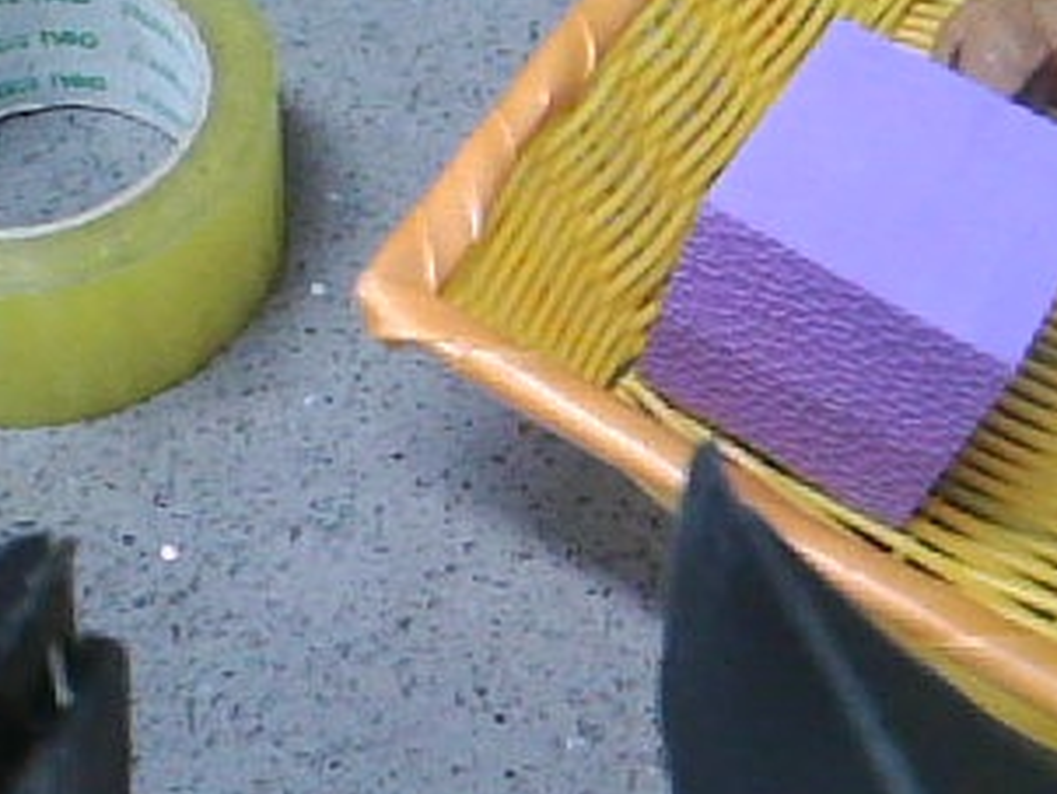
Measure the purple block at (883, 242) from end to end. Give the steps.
Real size ≈ 8.0 cm
Endpoints: (773, 454), (968, 82)
Apparent size = √((968 − 773)² + (454 − 82)²) = 420 px
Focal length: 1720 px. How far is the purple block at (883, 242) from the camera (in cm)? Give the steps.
Distance = focal length × real size ÷ apparent size = 1720 × 8.0 ÷ 420 = 32.8 cm
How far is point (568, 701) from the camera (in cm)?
33.1
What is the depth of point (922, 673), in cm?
8.9
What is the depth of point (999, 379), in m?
0.294
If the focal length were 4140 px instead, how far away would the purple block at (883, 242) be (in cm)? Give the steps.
Distance = focal length × real size ÷ apparent size = 4140 × 8.0 ÷ 420 = 78.9 cm
